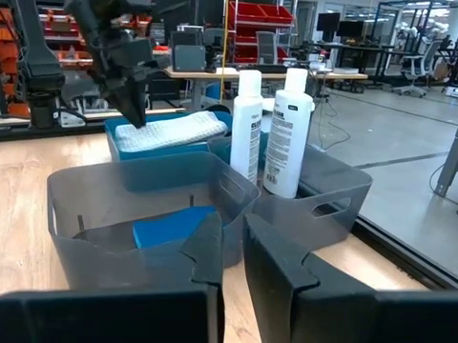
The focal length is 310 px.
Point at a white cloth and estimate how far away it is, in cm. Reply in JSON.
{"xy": [185, 130], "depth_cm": 53.6}
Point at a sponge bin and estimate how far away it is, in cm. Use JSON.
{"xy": [105, 195], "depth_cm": 36.8}
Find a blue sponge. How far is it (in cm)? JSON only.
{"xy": [156, 232], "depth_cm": 34.5}
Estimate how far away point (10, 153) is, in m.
0.582
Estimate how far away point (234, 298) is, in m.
0.289
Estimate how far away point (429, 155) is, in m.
3.133
